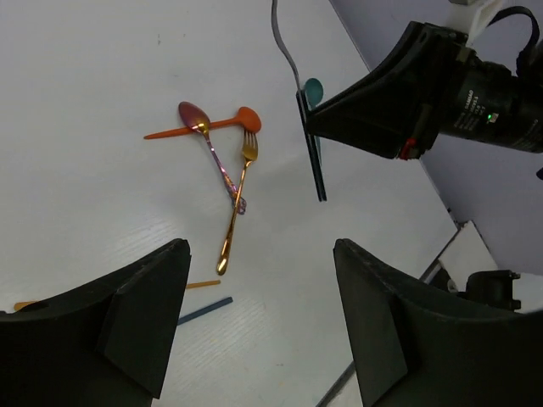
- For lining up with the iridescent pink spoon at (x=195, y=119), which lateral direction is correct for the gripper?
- left
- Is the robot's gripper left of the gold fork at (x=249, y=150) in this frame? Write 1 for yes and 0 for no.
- 0
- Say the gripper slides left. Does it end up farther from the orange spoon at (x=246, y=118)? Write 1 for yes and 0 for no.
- 0
